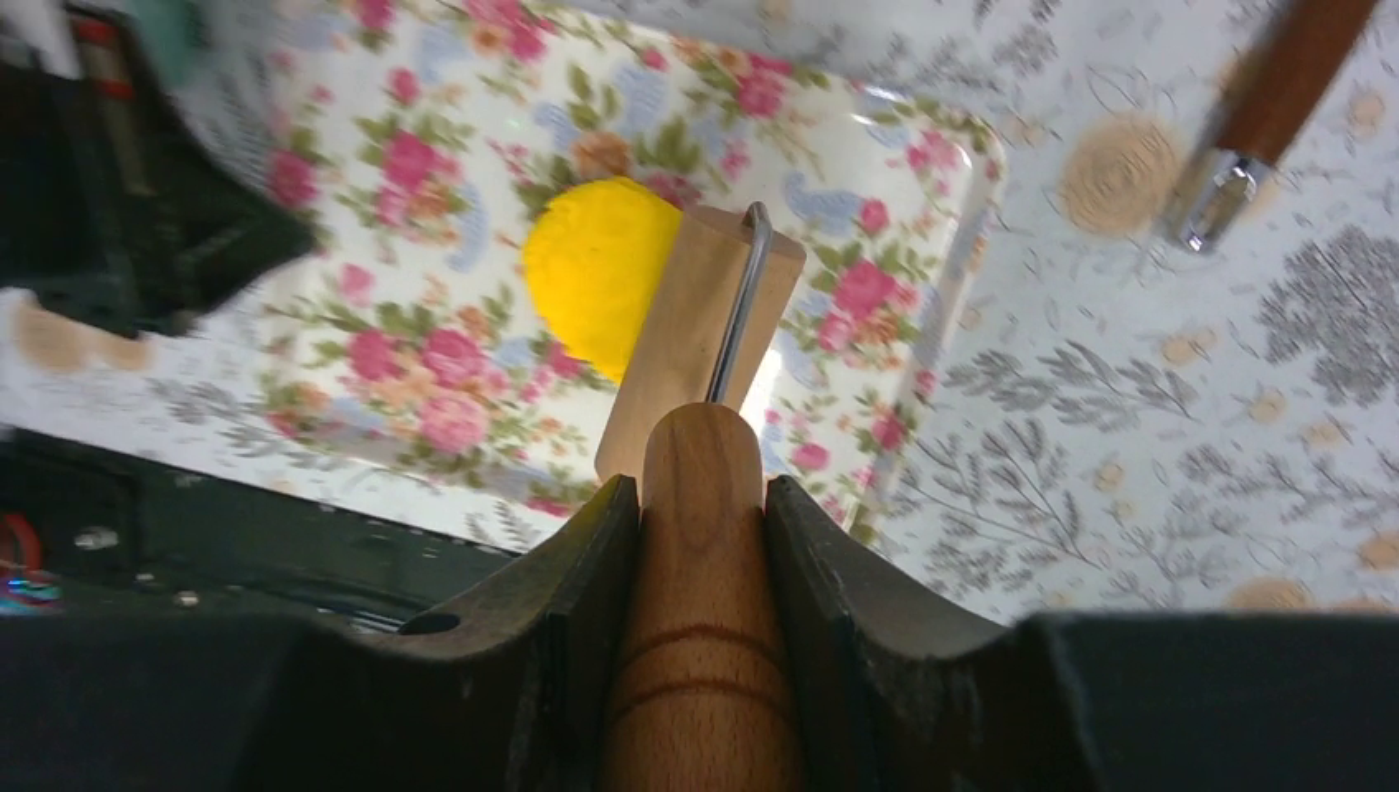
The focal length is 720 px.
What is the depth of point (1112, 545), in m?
0.333
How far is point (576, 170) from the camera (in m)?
0.301
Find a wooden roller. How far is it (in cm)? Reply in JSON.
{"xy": [701, 713], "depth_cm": 8.9}
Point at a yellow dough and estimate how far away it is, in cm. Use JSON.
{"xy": [594, 251], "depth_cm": 28.3}
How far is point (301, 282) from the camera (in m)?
0.331
